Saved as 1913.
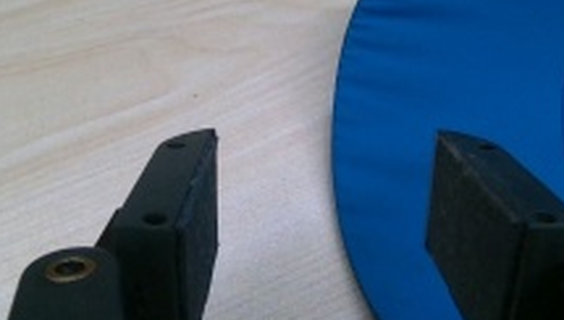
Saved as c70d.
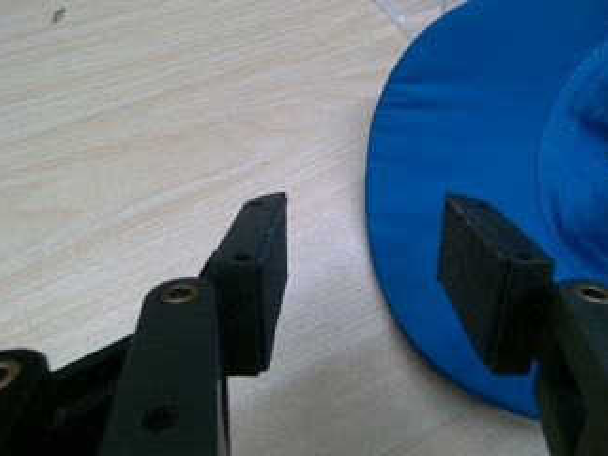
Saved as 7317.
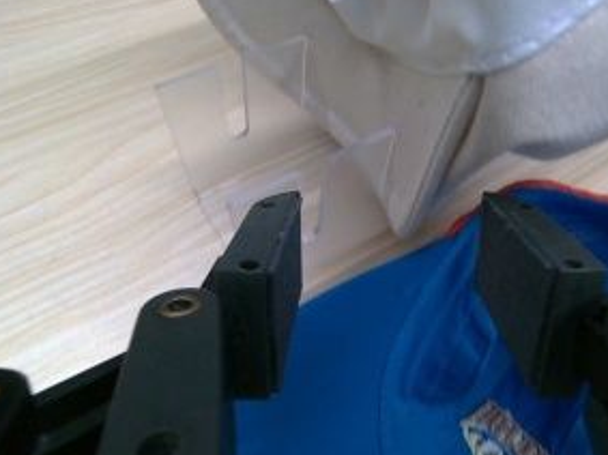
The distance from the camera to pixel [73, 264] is 0.218 m.
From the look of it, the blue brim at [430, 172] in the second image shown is 0.169 m from the camera.
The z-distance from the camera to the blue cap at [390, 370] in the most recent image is 0.158 m.
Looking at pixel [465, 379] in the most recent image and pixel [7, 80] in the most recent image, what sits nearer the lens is pixel [465, 379] in the most recent image.
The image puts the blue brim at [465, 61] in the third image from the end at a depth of 0.175 m.
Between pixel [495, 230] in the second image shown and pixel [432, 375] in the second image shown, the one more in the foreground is pixel [495, 230] in the second image shown.
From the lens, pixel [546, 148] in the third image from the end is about 0.166 m away.
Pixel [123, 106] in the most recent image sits 0.274 m from the camera.
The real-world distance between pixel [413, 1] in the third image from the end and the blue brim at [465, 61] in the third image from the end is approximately 0.025 m.
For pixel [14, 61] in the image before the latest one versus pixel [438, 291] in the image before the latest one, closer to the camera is pixel [438, 291] in the image before the latest one.
